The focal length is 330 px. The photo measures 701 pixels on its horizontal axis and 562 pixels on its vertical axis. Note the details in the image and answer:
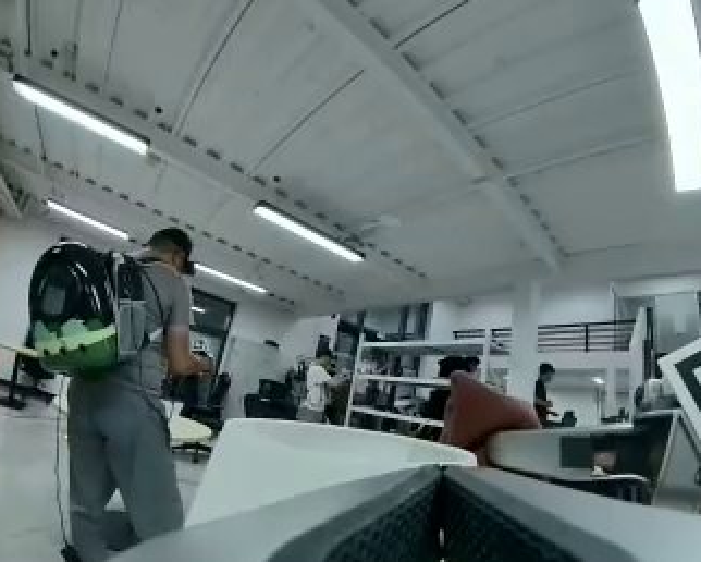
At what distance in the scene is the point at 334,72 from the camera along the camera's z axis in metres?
1.900

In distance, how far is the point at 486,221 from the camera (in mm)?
2873

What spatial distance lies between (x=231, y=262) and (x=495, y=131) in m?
4.127

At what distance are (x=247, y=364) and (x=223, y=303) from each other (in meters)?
1.063

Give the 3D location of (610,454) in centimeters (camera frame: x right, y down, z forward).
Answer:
(14.7, 10.2, 13.6)

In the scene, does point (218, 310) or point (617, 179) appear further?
point (218, 310)

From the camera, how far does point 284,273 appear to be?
5.263 m

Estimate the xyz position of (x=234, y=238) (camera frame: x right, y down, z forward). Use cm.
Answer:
(-159.5, -58.1, 456.1)

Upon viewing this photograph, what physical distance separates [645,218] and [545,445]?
3.059m

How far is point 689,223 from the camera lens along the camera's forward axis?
1.836 metres

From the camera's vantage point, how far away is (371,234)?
144.94 inches

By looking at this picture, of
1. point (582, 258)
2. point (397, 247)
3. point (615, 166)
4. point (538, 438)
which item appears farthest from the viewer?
point (397, 247)

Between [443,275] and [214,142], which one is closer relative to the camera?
[214,142]

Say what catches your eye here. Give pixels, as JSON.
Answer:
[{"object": "shade", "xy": [290, 467]}, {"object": "backpack", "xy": [77, 310]}]

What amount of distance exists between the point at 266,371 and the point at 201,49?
463.4 centimetres

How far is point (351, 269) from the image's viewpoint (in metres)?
4.612

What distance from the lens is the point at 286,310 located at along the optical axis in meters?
5.614

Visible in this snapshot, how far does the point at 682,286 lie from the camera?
3907mm
